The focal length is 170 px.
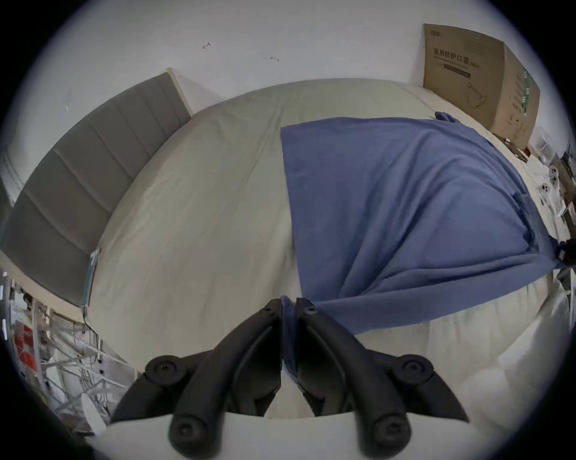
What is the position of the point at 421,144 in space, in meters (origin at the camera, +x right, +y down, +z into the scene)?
(0.239, -0.156, 0.220)

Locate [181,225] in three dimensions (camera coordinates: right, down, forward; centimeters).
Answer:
(-16.8, -0.9, 23.5)

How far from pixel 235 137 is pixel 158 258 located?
1.042ft

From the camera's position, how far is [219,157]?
1.059 feet

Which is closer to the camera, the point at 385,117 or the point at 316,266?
the point at 316,266

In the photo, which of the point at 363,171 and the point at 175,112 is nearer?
the point at 363,171

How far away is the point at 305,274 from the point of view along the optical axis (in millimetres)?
158

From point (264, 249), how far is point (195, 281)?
93 millimetres

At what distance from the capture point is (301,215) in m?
0.195

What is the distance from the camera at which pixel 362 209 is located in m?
0.180

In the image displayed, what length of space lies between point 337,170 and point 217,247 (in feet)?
0.625

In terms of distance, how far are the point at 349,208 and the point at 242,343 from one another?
0.559ft

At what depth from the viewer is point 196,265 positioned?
19.0 cm

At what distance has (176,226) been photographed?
9.34 inches

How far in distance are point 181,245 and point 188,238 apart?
0.015 m

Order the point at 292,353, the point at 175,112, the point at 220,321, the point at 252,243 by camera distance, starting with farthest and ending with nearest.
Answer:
1. the point at 175,112
2. the point at 252,243
3. the point at 220,321
4. the point at 292,353

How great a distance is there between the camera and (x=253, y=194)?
234 mm

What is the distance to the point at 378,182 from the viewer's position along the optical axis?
7.73 inches

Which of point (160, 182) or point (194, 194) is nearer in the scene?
point (194, 194)

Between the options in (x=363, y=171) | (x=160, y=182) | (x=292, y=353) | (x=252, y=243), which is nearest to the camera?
(x=292, y=353)

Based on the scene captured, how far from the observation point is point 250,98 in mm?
622

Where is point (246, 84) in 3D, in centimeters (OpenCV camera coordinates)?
(-24.0, -83.8, 72.3)

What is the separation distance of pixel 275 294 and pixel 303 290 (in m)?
0.027
